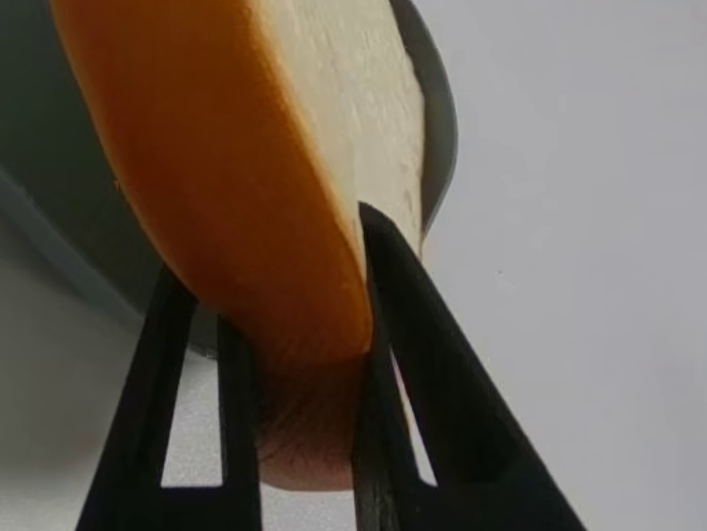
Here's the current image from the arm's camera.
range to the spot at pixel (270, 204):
90 mm
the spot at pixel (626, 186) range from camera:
354 mm
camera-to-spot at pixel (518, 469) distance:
85 mm
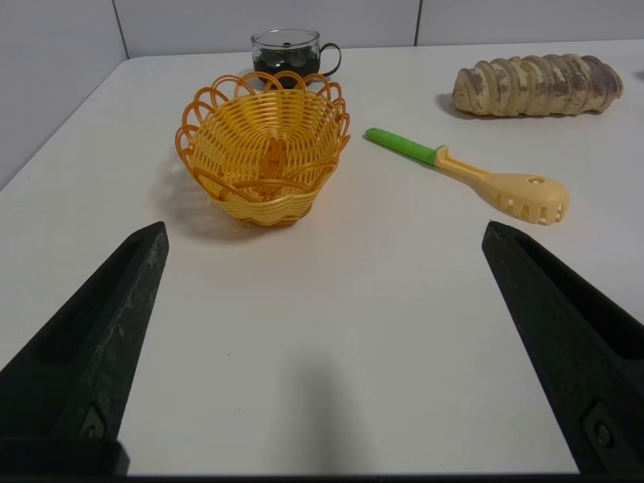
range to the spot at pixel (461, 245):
278 mm
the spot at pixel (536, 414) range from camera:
192 mm
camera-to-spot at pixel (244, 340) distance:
220 mm
